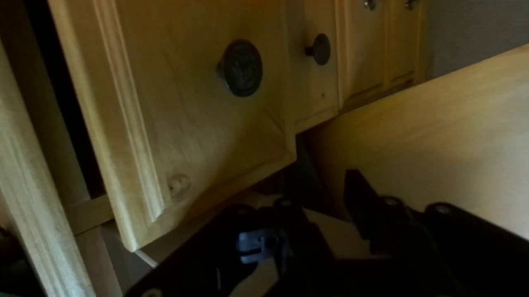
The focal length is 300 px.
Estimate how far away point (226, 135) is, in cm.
19.4
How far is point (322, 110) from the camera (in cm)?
37.0
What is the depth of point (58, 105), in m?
0.164
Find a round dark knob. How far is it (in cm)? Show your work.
Pixel: (242, 68)
Edge pixels: (226, 47), (257, 89)
Apparent span = √((257 - 226)² + (89 - 47)²) = 52 px
Real span ≈ 2.9 cm
Depth = focal length · real span / apparent span = 300 · 2.9 / 52 = 16.7 cm
